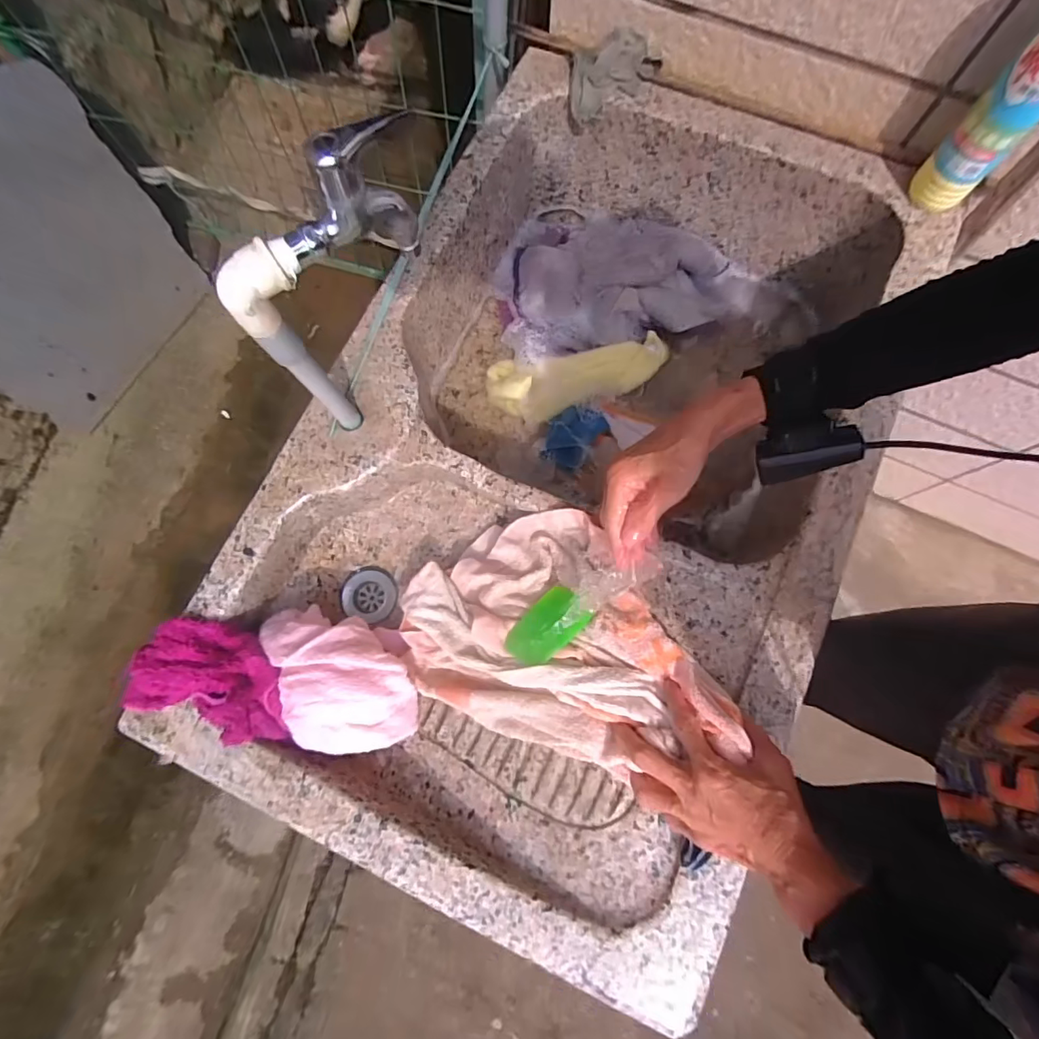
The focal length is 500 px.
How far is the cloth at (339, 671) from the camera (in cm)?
47.4
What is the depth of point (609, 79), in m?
0.580
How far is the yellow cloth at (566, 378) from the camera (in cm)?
70.2
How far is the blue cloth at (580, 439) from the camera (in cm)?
67.4
